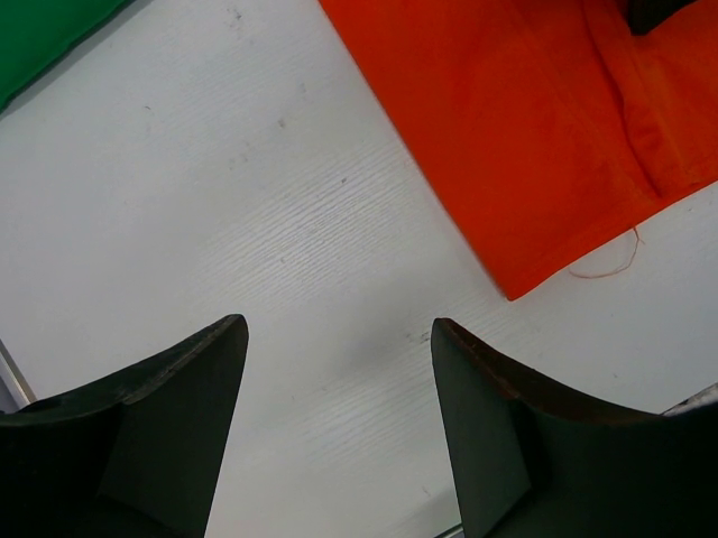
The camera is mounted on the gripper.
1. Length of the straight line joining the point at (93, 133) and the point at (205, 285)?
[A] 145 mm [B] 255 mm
A
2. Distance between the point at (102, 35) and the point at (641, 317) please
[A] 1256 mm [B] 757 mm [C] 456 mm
C
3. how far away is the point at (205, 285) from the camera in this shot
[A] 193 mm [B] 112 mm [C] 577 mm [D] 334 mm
D
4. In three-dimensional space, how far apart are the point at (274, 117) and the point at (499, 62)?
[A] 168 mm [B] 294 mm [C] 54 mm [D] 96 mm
A
